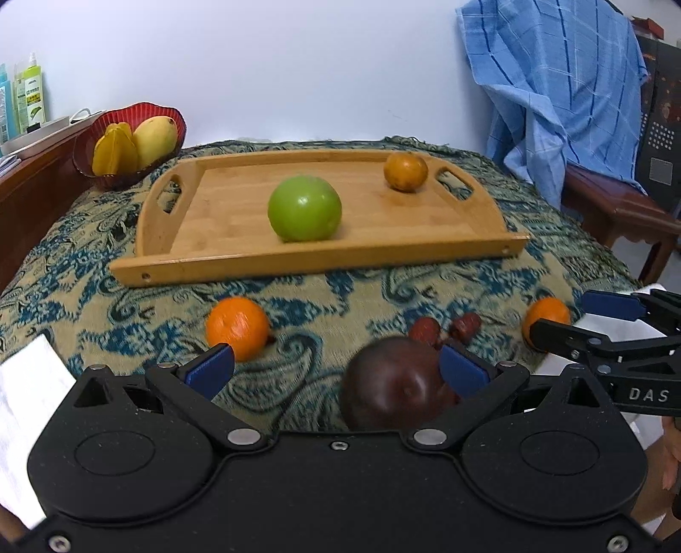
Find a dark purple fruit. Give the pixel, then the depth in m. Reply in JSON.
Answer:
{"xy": [398, 389], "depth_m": 0.145}

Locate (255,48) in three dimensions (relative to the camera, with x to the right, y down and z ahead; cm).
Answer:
(-18.5, -48.8, 56.3)

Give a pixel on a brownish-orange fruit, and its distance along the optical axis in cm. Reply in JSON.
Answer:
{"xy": [405, 171], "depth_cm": 35.4}

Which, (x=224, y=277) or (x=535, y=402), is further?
(x=224, y=277)

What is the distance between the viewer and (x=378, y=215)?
323 mm

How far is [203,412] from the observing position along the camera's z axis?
0.07 m

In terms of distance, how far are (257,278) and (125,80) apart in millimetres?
680

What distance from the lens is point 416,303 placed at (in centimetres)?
24.1

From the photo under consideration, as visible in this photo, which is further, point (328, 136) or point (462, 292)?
point (328, 136)

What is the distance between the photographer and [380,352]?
0.524 ft

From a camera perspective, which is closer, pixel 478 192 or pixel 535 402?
pixel 535 402

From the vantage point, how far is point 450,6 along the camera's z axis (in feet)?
1.82

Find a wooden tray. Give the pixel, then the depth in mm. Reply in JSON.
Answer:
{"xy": [426, 238], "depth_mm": 256}

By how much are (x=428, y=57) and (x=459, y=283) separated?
667 millimetres

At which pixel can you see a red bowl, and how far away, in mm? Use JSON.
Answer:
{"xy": [140, 113], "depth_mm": 483}

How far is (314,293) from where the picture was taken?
24.1 centimetres

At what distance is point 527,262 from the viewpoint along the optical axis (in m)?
0.29

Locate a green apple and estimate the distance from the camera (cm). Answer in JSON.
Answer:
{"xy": [304, 209], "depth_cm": 23.5}

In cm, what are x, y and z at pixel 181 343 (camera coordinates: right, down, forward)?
(-10.7, 5.1, 19.4)

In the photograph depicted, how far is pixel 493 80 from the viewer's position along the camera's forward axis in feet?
1.98

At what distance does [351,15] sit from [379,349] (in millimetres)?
732

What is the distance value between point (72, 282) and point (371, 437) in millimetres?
318
